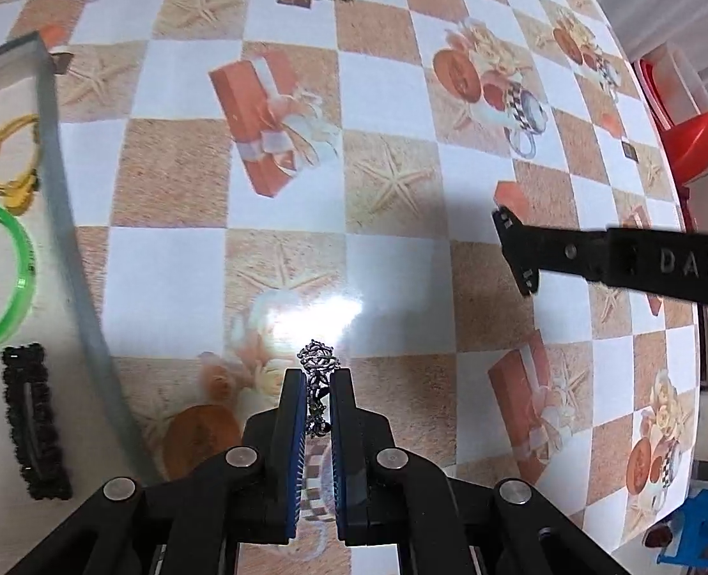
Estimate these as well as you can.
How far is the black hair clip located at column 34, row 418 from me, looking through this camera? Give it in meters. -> 0.137 m or so.
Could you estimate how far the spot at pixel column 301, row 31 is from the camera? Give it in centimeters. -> 23.0 cm.
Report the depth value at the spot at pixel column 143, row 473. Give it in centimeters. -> Roughly 15.9 cm.
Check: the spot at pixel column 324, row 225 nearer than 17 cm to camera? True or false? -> false
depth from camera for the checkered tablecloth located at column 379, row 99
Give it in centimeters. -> Roughly 23.7 cm.
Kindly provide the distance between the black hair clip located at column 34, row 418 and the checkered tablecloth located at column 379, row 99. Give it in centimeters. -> 27.4 cm or so.
